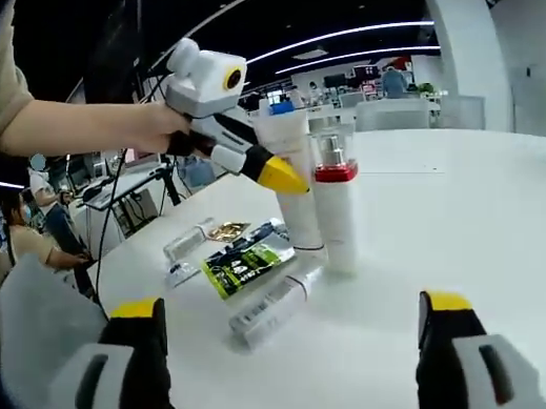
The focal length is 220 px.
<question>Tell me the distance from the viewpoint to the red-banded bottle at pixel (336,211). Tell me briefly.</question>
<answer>I'd say 20.7 centimetres.</answer>
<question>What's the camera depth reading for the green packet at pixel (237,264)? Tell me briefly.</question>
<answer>I'd say 31.4 centimetres.</answer>
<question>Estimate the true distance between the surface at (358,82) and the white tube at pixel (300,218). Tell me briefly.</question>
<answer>About 509.8 centimetres.</answer>
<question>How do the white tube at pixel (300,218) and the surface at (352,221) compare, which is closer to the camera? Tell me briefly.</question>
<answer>Closer: the surface at (352,221)</answer>
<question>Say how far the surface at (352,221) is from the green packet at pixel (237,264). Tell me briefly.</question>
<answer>Approximately 18.4 centimetres.</answer>
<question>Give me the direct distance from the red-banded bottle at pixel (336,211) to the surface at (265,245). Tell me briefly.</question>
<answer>16.1 centimetres or so.</answer>
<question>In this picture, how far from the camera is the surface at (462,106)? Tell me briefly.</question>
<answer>It's about 111.5 centimetres away.</answer>
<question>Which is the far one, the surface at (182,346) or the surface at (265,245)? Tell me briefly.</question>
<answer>My answer is the surface at (265,245).</answer>
